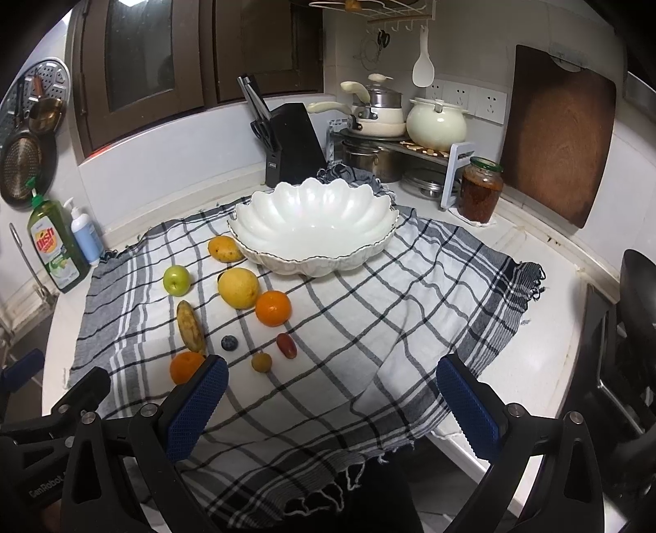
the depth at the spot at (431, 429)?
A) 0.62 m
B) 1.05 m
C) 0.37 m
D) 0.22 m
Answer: D)
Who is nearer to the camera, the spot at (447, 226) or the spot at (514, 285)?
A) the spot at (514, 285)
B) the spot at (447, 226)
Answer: A)
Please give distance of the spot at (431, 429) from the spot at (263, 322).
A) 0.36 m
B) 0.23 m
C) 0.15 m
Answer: B)
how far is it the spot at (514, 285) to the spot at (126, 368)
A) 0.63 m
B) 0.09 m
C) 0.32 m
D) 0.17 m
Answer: A)
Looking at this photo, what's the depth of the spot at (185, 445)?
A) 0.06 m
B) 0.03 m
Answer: A)
